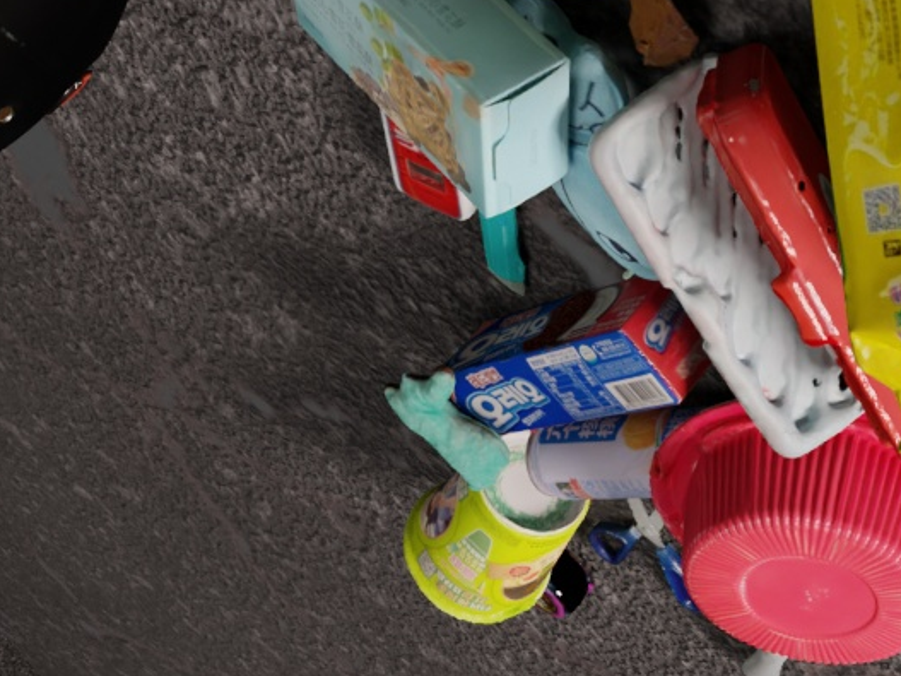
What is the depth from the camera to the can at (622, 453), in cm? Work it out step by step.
Opposite edges: (530, 436), (700, 411)
Real size across the line of sight ≈ 10.2 cm
Apparent size = √((700 - 530)² + (436 - 411)²) = 172 px
Focal length ≈ 1570 px
Depth = focal length × real size / apparent size = 1570 × 10.2 / 172 = 93.1 cm
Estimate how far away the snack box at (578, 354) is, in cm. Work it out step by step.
Opposite edges: (455, 376), (699, 334)
Real size across the line of sight ≈ 14.4 cm
Apparent size = √((699 - 455)² + (376 - 334)²) = 248 px
Depth = focal length × real size / apparent size = 1570 × 14.4 / 248 = 91.2 cm
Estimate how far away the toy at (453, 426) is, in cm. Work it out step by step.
Opposite edges: (405, 377), (490, 489)
Real size across the line of sight ≈ 8.7 cm
Apparent size = √((490 - 405)² + (489 - 377)²) = 141 px
Depth = focal length × real size / apparent size = 1570 × 8.7 / 141 = 96.9 cm
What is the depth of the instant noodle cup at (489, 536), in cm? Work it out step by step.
Opposite edges: (454, 618), (588, 500)
Real size across the line of sight ≈ 12.2 cm
Apparent size = √((588 - 454)² + (618 - 500)²) = 179 px
Depth = focal length × real size / apparent size = 1570 × 12.2 / 179 = 107.0 cm
